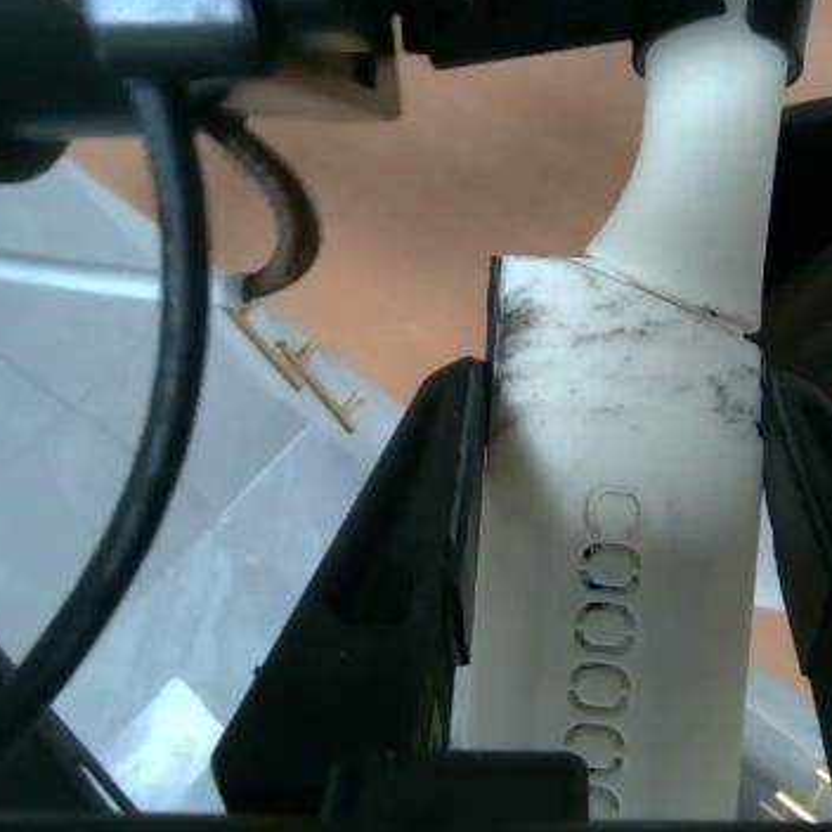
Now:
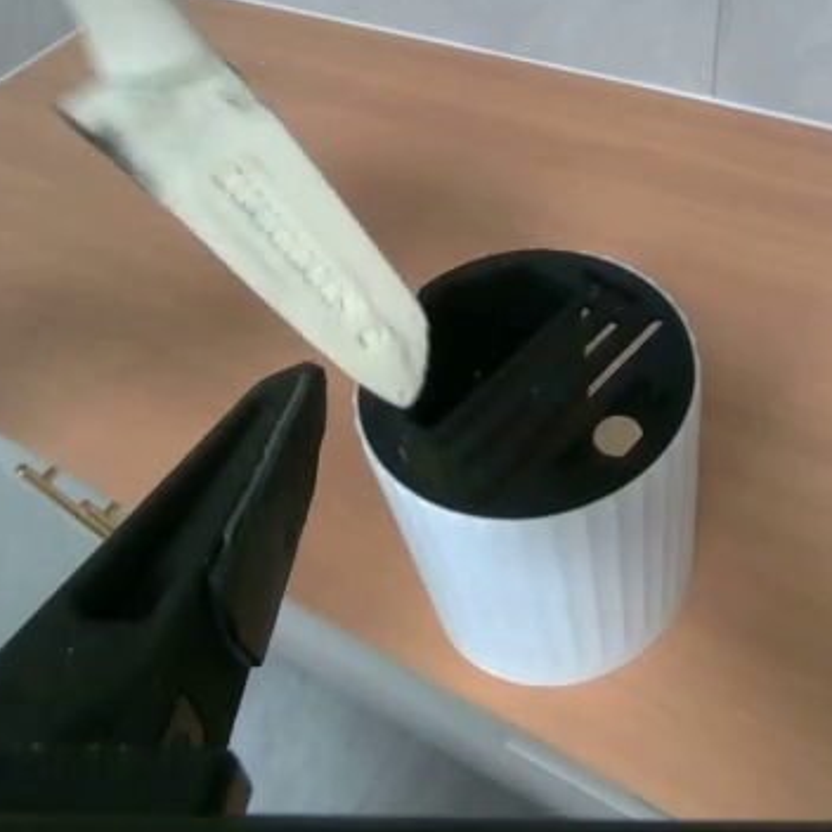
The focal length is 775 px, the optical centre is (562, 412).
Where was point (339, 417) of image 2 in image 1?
hidden
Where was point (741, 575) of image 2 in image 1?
out of view
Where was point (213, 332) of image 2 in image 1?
[422, 178]
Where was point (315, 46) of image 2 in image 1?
out of view
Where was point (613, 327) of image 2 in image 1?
out of view
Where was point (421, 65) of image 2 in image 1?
out of view
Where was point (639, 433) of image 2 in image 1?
out of view
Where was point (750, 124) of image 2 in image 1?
out of view
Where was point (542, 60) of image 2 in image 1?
out of view
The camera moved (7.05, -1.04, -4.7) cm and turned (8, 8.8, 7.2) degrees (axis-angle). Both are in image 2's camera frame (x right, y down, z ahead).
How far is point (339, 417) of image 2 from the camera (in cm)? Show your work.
Same point in image 1: hidden, so can't triangulate
Depth ≈ 53.6 cm
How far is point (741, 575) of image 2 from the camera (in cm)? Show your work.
Same point in image 1: out of view, so can't triangulate
Depth ≈ 45.7 cm
